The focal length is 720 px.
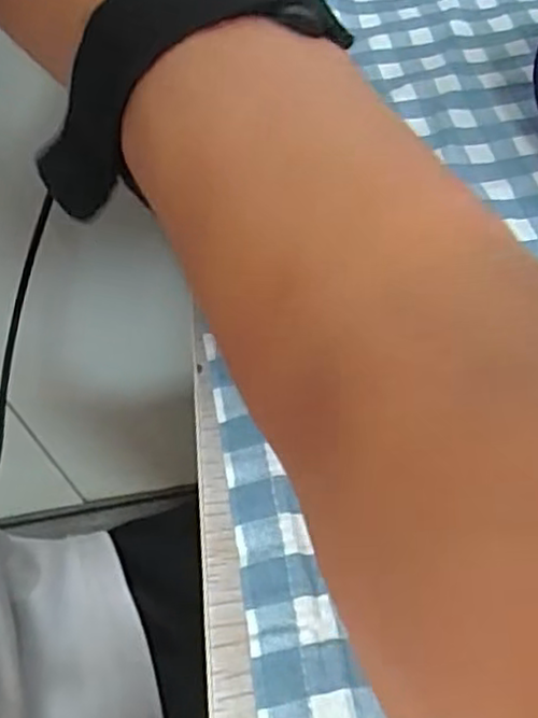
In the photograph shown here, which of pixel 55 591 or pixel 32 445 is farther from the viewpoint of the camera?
pixel 32 445

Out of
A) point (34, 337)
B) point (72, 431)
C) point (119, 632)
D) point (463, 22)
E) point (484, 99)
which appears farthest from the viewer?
point (72, 431)

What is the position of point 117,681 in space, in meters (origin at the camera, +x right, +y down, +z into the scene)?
(-0.065, 0.140, 0.342)

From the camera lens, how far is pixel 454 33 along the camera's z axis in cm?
29.5

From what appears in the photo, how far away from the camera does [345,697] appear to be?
0.522 ft

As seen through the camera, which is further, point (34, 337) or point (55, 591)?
point (34, 337)

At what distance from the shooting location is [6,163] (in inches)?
21.37

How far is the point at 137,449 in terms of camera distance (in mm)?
842

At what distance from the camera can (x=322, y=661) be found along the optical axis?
0.537ft

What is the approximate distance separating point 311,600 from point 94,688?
208 millimetres

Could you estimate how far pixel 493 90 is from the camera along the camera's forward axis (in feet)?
0.882

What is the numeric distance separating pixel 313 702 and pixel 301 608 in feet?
0.062

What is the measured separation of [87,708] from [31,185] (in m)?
0.375

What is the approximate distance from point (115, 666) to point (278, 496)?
0.203m

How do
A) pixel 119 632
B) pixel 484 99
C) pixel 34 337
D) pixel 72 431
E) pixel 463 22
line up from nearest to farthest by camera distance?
pixel 484 99, pixel 463 22, pixel 119 632, pixel 34 337, pixel 72 431

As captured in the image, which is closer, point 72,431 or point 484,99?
point 484,99

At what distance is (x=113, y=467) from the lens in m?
0.879

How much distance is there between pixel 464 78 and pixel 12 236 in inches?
17.24

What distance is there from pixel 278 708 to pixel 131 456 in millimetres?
710

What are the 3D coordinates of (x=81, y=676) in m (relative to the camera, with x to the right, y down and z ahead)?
(-0.081, 0.138, 0.346)

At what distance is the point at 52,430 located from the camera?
83.4cm

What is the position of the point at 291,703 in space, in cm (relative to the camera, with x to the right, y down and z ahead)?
(0.5, 7.1, 16.0)

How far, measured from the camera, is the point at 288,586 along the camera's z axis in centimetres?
17.4
